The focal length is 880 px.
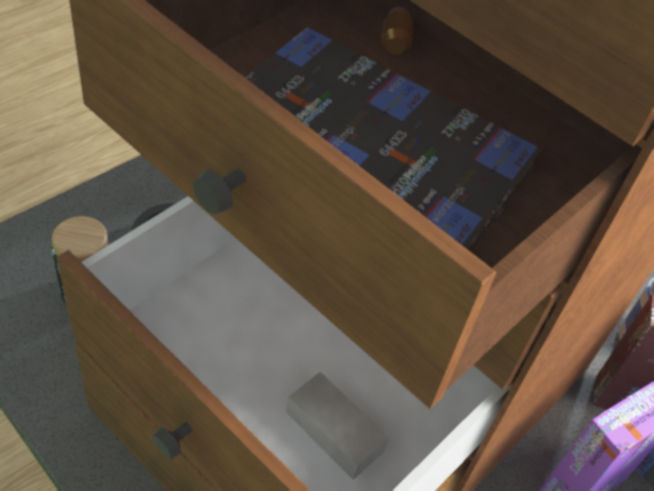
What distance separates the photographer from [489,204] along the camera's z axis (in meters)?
0.605

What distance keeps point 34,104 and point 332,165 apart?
7.072 ft

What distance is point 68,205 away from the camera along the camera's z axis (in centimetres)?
112.3

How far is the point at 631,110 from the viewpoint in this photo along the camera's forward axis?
47.4cm

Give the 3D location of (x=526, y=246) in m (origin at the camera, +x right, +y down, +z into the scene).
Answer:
(0.108, 0.000, 0.475)

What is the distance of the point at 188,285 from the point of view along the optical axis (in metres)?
0.889

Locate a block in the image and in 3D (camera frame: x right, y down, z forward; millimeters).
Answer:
(336,425), at (9, 159, 777)

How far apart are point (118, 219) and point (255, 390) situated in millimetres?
394

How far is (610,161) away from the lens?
2.211 feet

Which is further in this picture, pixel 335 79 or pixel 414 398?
pixel 414 398

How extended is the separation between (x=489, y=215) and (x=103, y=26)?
0.933 feet

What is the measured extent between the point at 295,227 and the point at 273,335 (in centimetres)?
35.6

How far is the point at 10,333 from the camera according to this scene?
0.996 metres

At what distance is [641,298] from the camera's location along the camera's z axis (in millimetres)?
1029

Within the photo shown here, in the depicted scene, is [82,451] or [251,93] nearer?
[251,93]

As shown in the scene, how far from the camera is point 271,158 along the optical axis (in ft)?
1.647

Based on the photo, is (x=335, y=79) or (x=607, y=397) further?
(x=607, y=397)

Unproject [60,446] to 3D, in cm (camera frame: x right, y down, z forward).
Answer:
(-27.9, 21.1, 91.8)
